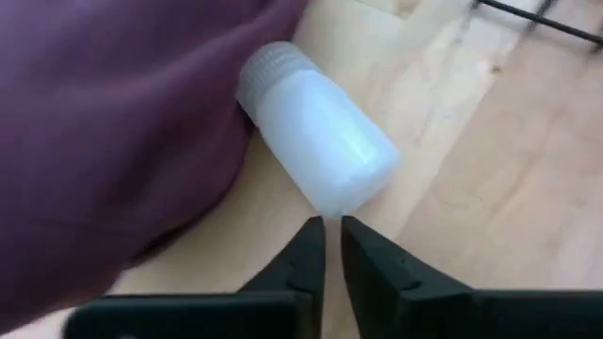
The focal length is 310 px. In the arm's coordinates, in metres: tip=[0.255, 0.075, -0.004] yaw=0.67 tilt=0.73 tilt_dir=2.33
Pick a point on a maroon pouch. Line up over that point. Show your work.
Maroon pouch: at (114, 123)
Where the gripper would land: (332, 230)
Offset right in the image ≈ -0.052 m
Offset up in the image ≈ 0.015 m
Image right, in the arm's axes = (cos(yaw), sin(yaw)) = (cos(0.67), sin(0.67)) = (0.784, 0.621)
Image up, in the arm's axes = (-sin(yaw), cos(yaw)) = (-0.621, 0.784)
Move = offset right × image right + offset up × image up = -0.052 × (0.784, 0.621) + 0.015 × (-0.621, 0.784) = (-0.050, -0.021) m
New position = tip + move = (0.255, 0.075) + (-0.050, -0.021) = (0.205, 0.054) m
Length of the move = √((-0.050)² + (-0.021)²) = 0.054 m
Lined up to begin with (within 0.02 m)? 0.054 ≥ 0.02, so no
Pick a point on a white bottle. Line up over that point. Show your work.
White bottle: at (316, 141)
Where the gripper would land: (332, 230)
Offset right in the image ≈ -0.004 m
Offset up in the image ≈ 0.027 m
Image right, in the arm's axes = (cos(yaw), sin(yaw)) = (cos(0.67), sin(0.67)) = (0.784, 0.621)
Image up, in the arm's axes = (-sin(yaw), cos(yaw)) = (-0.621, 0.784)
Move = offset right × image right + offset up × image up = -0.004 × (0.784, 0.621) + 0.027 × (-0.621, 0.784) = (-0.020, 0.019) m
New position = tip + move = (0.255, 0.075) + (-0.020, 0.019) = (0.235, 0.094) m
Length of the move = √((-0.020)² + 0.019²) = 0.028 m
Lined up to begin with (within 0.02 m)? 0.028 ≥ 0.02, so no
